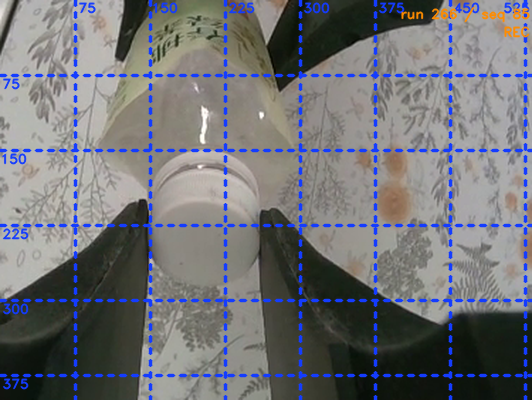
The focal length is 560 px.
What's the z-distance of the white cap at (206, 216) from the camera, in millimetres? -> 149 millimetres
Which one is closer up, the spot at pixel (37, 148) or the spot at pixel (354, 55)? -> the spot at pixel (37, 148)
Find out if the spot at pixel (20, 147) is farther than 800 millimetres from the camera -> no
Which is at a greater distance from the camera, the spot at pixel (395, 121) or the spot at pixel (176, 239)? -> the spot at pixel (395, 121)
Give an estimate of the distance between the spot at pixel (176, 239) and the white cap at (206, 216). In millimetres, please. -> 12 millimetres
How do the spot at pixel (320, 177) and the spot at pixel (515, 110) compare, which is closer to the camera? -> the spot at pixel (320, 177)
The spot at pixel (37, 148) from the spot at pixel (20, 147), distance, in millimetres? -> 12 millimetres
